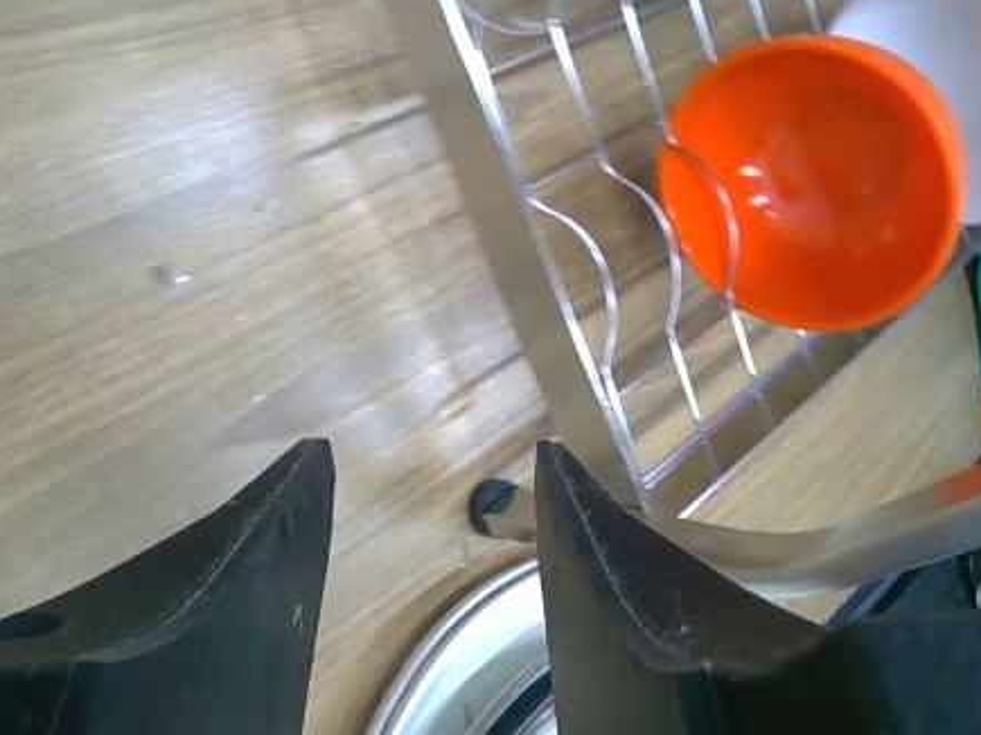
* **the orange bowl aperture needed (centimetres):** 10.9
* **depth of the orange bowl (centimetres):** 32.0
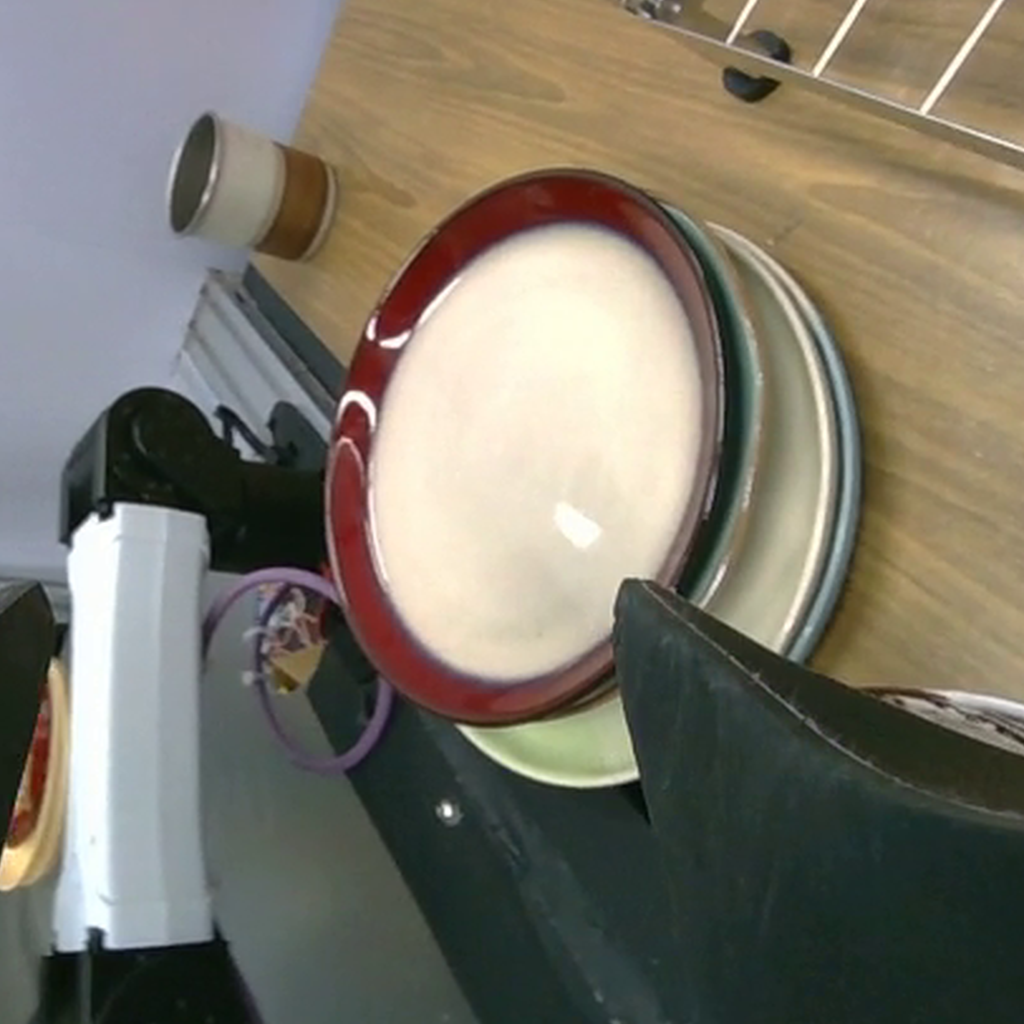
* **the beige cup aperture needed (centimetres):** 6.5
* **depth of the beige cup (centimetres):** 58.2
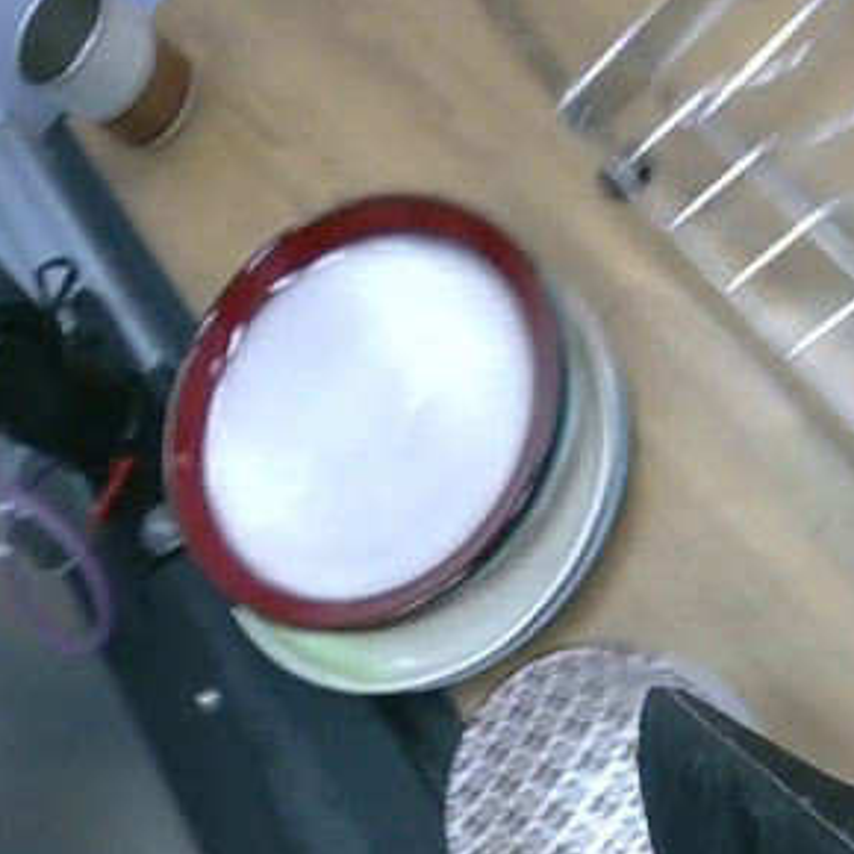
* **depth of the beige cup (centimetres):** 64.0
